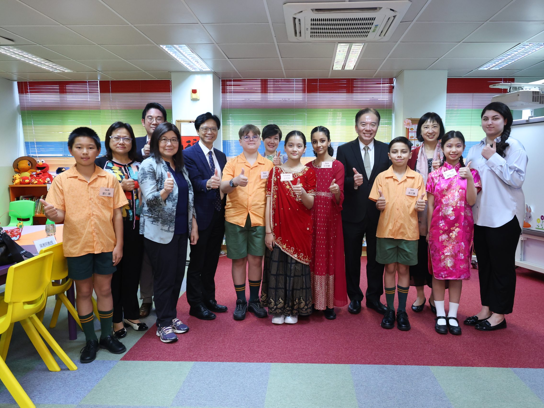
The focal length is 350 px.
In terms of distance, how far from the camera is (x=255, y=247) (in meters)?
2.79

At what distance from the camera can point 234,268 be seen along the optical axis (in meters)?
2.91

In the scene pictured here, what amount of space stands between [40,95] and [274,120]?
419cm

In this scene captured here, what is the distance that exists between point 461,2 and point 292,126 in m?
3.41

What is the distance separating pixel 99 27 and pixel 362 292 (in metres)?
3.94

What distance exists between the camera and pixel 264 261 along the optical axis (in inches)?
114

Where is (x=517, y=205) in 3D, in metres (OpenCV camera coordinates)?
(1.84, 0.01, 2.53)

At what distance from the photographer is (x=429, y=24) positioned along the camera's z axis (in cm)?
355

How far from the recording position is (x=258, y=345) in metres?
2.46

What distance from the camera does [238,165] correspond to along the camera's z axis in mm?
2784

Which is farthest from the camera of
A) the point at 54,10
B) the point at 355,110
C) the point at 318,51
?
the point at 355,110

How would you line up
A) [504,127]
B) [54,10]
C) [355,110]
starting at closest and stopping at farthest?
1. [504,127]
2. [54,10]
3. [355,110]

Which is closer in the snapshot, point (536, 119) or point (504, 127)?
point (504, 127)

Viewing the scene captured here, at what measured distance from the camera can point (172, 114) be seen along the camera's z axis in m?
5.58

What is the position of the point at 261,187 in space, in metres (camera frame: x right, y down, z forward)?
(-0.08, -0.14, 2.77)

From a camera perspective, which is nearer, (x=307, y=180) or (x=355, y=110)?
(x=307, y=180)

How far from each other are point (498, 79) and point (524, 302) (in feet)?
13.6

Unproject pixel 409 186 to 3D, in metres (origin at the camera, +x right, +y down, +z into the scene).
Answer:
(1.04, -0.13, 2.57)

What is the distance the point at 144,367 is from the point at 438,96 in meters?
5.26

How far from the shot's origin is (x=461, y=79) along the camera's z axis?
5.75m

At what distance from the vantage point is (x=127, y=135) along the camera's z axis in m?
2.47

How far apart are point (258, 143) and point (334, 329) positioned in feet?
5.26
